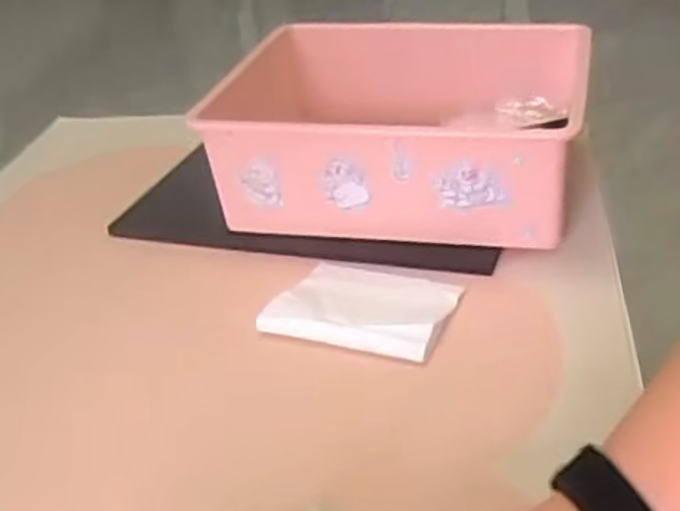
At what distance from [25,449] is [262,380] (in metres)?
0.149

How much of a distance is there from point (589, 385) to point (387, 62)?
41.0cm

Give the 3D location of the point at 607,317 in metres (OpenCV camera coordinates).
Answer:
(0.181, 0.041, 0.568)

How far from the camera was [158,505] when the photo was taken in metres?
0.512

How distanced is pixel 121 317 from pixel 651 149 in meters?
1.076

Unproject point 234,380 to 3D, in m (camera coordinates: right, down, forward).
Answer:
(-0.067, 0.080, 0.589)

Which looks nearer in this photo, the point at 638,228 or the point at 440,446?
the point at 440,446

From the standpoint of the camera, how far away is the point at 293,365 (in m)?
0.594

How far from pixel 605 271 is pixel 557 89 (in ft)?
0.802

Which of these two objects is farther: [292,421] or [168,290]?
[168,290]

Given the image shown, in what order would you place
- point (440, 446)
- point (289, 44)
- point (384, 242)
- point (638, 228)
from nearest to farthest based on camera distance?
point (440, 446)
point (384, 242)
point (289, 44)
point (638, 228)

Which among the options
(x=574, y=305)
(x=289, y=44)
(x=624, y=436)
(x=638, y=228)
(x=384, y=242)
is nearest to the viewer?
(x=624, y=436)

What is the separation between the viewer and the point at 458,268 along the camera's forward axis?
2.155ft

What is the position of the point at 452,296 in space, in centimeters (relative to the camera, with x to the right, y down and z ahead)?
(8.4, 2.9, 62.6)

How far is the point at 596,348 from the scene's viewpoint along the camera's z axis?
54.7 centimetres

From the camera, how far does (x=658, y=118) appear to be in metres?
1.538

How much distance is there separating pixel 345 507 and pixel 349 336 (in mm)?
135

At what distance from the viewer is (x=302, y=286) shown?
2.159 ft

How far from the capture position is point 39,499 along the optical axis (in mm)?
533

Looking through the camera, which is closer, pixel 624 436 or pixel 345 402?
pixel 624 436

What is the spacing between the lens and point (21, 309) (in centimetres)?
68.0

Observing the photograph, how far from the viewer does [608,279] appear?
599mm

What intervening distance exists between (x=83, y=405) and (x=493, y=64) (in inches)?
18.26
